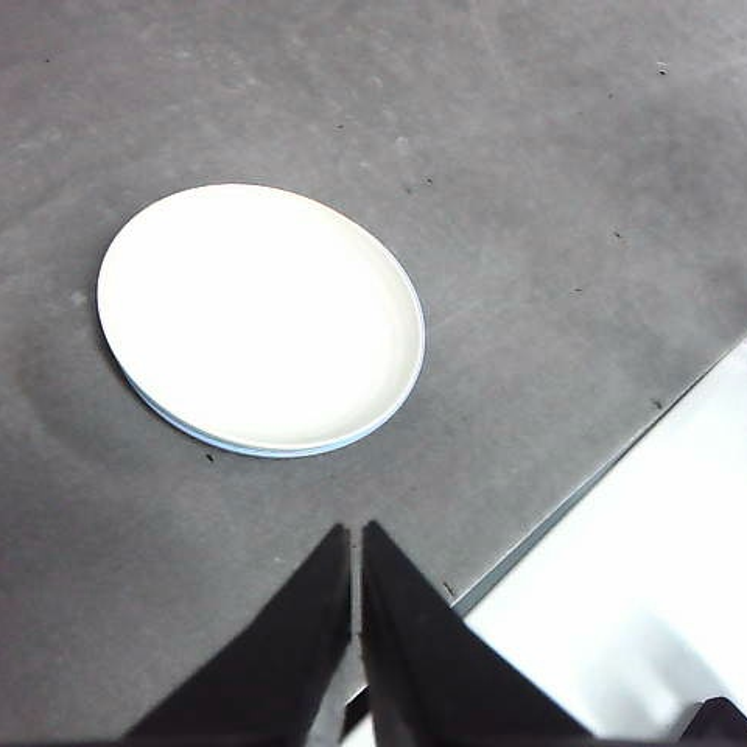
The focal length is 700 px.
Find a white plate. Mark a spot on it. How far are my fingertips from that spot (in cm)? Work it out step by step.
Where the fingertips would meet: pixel (362, 543), depth ≈ 12.3 cm
White plate: pixel (260, 316), depth ≈ 46.5 cm
Forward = object depth − fingertip depth = 46.5 − 12.3 = 34.2 cm
Right of the fingertips ≈ -6.5 cm
Down from the fingertips ≈ -6.8 cm
Total distance = √(forward² + right² + down²) = √(34.2² + (-6.5)² + (-6.8)²) = 35.5 cm
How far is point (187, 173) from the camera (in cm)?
52.3
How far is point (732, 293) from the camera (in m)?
0.593
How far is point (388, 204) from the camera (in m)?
0.552
